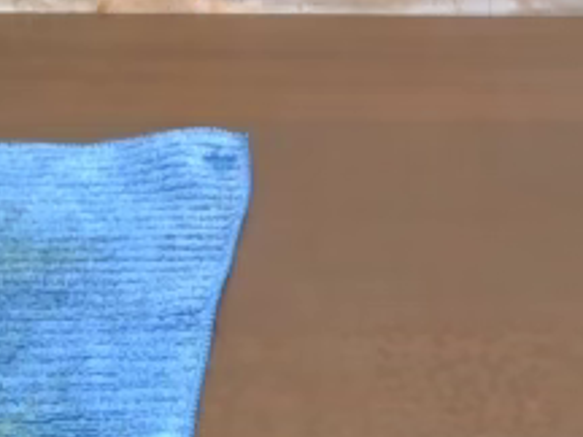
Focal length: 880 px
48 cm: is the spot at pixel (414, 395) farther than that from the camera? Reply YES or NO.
NO

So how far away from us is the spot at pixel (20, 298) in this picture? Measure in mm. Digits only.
375

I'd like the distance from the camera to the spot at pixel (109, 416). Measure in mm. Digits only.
324

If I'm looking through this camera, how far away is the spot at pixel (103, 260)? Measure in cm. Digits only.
39.2

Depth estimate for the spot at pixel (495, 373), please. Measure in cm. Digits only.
33.4

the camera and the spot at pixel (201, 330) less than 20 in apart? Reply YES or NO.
YES

